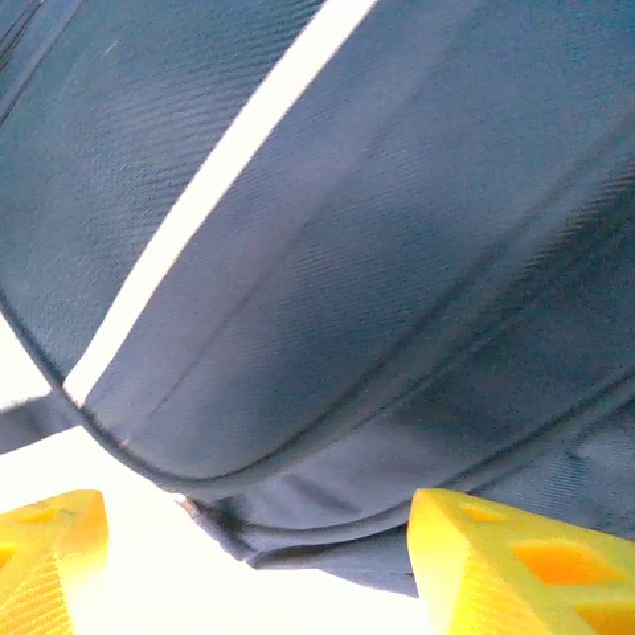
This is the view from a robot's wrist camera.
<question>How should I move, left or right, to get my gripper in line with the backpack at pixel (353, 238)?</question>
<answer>right</answer>
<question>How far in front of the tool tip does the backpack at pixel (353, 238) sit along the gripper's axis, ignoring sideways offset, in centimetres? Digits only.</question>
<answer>3.7</answer>
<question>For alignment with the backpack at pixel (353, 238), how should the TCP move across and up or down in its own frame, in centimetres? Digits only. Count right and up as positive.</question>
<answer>[2.0, 4.0]</answer>
